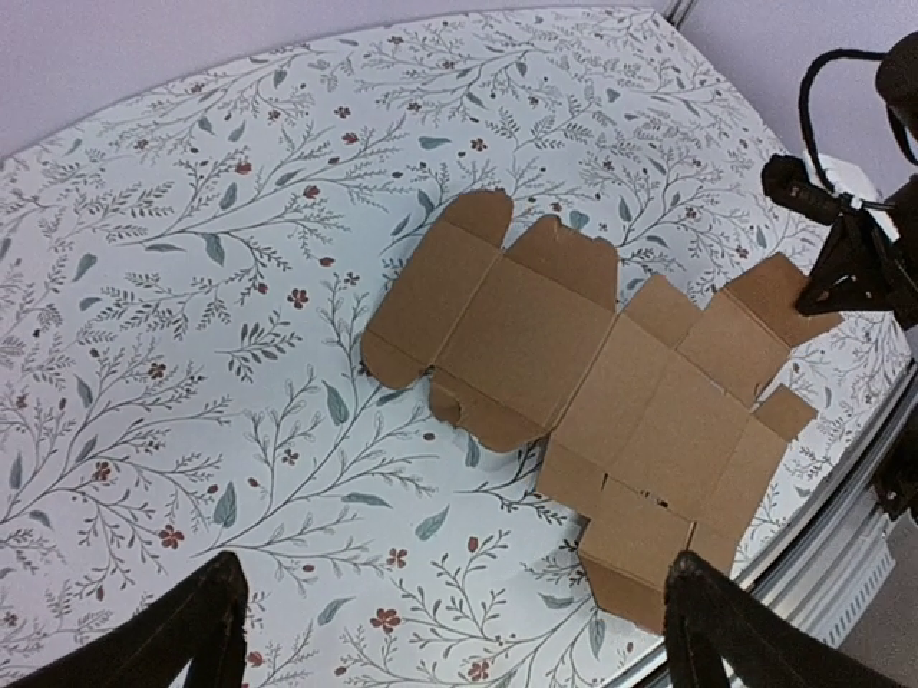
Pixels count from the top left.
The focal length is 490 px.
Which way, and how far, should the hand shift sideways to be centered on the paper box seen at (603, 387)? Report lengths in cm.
10.6 cm right
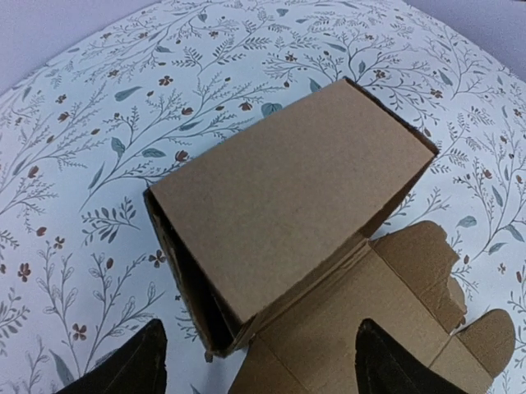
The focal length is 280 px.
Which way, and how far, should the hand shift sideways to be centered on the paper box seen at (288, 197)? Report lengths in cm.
0.9 cm right
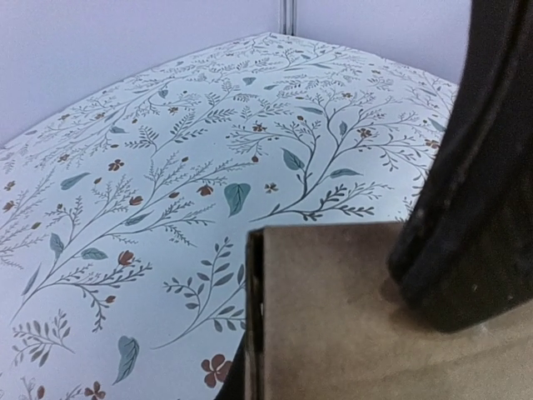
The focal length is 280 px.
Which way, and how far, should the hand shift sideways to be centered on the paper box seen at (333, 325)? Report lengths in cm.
1.1 cm right
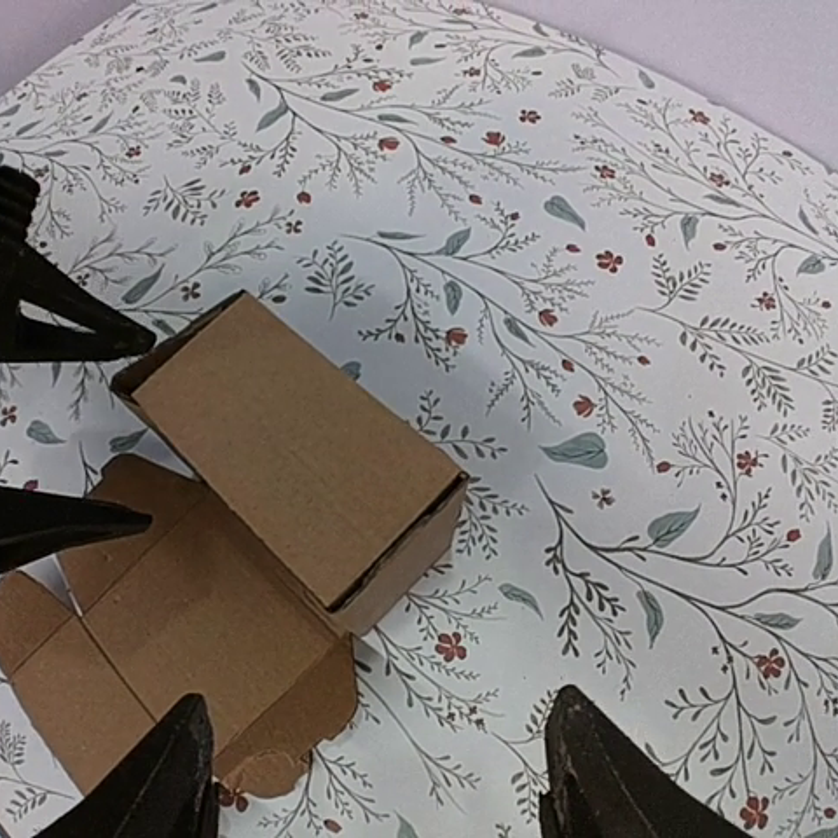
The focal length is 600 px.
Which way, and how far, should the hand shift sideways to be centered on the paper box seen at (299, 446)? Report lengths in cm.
2.3 cm left
